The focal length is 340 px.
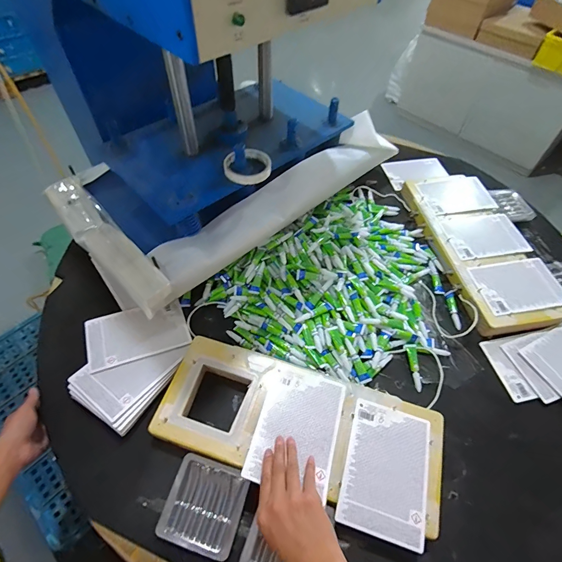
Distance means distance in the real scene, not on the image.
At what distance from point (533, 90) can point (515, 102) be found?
10.2 centimetres

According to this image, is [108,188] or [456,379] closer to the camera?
[456,379]

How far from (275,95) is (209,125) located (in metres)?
0.241

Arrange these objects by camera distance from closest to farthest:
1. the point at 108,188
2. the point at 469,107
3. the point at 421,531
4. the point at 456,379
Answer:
the point at 421,531
the point at 456,379
the point at 108,188
the point at 469,107

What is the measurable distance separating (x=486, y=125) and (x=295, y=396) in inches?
96.17

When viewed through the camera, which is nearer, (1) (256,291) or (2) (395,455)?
(2) (395,455)

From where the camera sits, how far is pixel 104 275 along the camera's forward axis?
27.34 inches

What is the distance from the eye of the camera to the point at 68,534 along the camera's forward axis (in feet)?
2.359

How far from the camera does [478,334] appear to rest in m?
0.652

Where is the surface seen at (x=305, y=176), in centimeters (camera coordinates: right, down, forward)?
(5.2, -22.1, 71.8)

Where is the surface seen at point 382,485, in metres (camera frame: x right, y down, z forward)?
(0.141, 0.285, 0.474)

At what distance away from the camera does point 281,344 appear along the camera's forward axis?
622 millimetres

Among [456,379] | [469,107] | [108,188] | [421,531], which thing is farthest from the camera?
[469,107]

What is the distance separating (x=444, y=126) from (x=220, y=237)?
2.377 m

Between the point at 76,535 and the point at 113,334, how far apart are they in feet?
1.536

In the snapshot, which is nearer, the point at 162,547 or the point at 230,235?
the point at 162,547

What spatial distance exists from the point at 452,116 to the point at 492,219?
6.401 ft

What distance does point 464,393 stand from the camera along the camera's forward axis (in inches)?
23.34

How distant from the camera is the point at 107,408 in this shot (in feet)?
1.723

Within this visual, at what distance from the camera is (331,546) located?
0.364 m

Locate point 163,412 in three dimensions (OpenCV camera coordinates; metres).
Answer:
(-0.179, 0.201, 0.520)

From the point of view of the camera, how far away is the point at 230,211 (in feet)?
2.206

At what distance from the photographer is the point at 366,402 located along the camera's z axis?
541mm
